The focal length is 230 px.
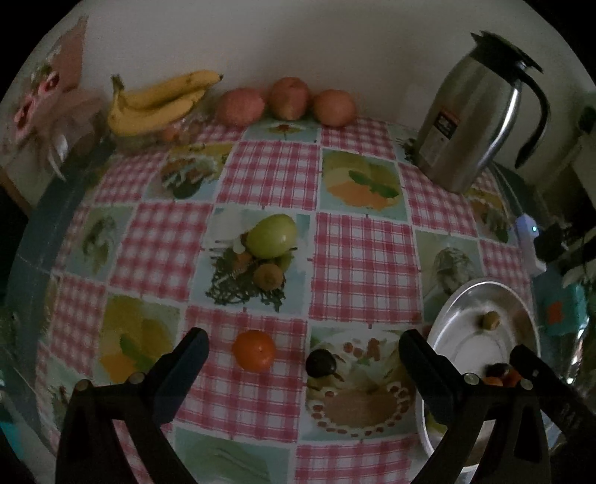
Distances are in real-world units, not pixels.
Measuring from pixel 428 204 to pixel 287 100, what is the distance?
0.269 meters

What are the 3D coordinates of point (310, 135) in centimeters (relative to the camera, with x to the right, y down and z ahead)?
(1.4, -19.7, 32.1)

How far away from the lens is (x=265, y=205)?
0.261m

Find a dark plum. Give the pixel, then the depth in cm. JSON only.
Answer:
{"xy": [321, 362], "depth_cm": 18.0}

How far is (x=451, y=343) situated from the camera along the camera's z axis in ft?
0.671

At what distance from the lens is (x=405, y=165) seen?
313 millimetres

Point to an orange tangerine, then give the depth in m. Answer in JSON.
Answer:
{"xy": [254, 350], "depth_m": 0.171}

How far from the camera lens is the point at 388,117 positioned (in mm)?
358

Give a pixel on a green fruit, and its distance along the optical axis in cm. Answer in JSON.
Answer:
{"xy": [272, 235], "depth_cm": 20.9}

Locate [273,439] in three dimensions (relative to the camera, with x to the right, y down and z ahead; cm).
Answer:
(-2.6, 16.4, 16.3)

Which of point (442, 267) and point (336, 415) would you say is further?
point (442, 267)

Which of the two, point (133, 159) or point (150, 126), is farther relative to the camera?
point (133, 159)

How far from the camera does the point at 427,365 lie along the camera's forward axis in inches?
3.04

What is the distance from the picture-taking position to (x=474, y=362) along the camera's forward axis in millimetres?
196

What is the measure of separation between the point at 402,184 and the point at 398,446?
32.8 cm

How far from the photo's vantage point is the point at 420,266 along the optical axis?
242 millimetres

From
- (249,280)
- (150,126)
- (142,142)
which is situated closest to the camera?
(249,280)

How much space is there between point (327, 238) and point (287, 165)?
0.396 feet

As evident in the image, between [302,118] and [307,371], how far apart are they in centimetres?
38.4

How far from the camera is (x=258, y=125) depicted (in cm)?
33.3

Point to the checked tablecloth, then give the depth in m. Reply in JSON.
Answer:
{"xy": [365, 261], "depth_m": 0.240}
